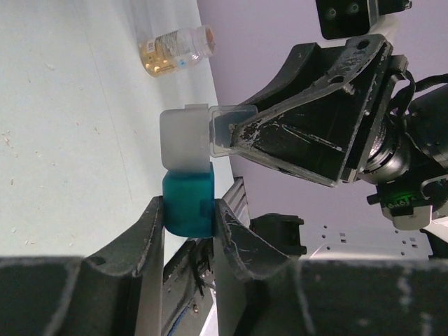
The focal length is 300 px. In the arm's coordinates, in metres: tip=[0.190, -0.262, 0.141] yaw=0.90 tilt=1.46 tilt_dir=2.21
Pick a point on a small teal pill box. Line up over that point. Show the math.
Small teal pill box: at (187, 200)
Spot straight below the gripper: (5, 231)
Error right in the image ≈ -0.023 m (as if seen from straight overhead; perspective puts the point's pixel right of the landing spot)
Error up in the image ≈ -0.004 m
Image right, in the arm's axes = (cos(yaw), sin(yaw)) = (cos(0.90), sin(0.90)) = (0.622, 0.783)
Image up, in the arm's axes = (-sin(yaw), cos(yaw)) = (-0.783, 0.622)
Move = error right * image right + error up * image up = -0.023 * (0.622, 0.783) + (-0.004) * (-0.783, 0.622) = (-0.011, -0.020) m
Target = tip + move = (0.190, -0.262) + (-0.011, -0.020) = (0.179, -0.282) m
Length of the move = sqrt((-0.011)^2 + (-0.020)^2) = 0.023 m
Lined up to begin with (within 0.02 m)? 0.023 >= 0.02, so no
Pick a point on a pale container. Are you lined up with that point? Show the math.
Pale container: at (177, 51)
Spot straight below the gripper: (5, 231)
Error right in the image ≈ 0.130 m
Error up in the image ≈ 0.255 m
Image right, in the arm's axes = (cos(yaw), sin(yaw)) = (cos(0.90), sin(0.90)) = (0.622, 0.783)
Image up, in the arm's axes = (-sin(yaw), cos(yaw)) = (-0.783, 0.622)
Move = error right * image right + error up * image up = 0.130 * (0.622, 0.783) + 0.255 * (-0.783, 0.622) = (-0.119, 0.260) m
Target = tip + move = (0.190, -0.262) + (-0.119, 0.260) = (0.071, -0.002) m
Length of the move = sqrt((-0.119)^2 + 0.260^2) = 0.286 m
Lined up (within 0.02 m)? 0.286 >= 0.02, so no
